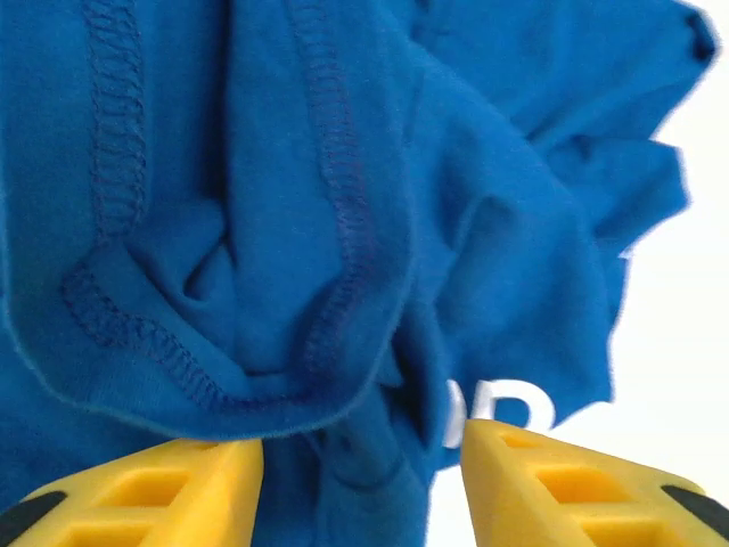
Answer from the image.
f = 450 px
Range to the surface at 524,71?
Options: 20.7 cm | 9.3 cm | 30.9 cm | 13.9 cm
20.7 cm
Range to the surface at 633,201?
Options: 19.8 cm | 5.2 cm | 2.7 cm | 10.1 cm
19.8 cm
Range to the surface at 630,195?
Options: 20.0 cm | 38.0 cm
20.0 cm
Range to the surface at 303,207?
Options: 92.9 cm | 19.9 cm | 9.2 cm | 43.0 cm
9.2 cm
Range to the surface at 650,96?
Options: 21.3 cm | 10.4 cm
21.3 cm
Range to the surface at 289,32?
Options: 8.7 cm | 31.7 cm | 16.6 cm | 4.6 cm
8.7 cm
